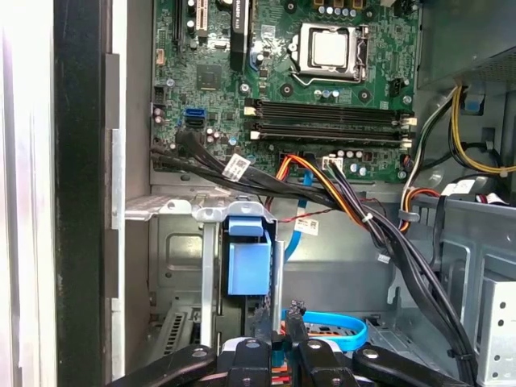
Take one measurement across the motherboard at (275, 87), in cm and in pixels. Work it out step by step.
Physical span ≈ 24.3 cm
Opposite edges: (153, 85), (413, 91)
Apparent span = √((413 - 153)² + (91 - 85)²) = 260 px
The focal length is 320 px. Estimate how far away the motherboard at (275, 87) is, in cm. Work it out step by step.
Distance = focal length × physical span / apparent span = 320 × 24.3 / 260 = 29.9 cm
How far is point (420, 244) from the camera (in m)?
0.270
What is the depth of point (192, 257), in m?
0.313
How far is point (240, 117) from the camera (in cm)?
29.1
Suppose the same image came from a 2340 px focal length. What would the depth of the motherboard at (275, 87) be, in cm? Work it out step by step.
Distance = focal length × physical span / apparent span = 2340 × 24.3 / 260 = 218.7 cm
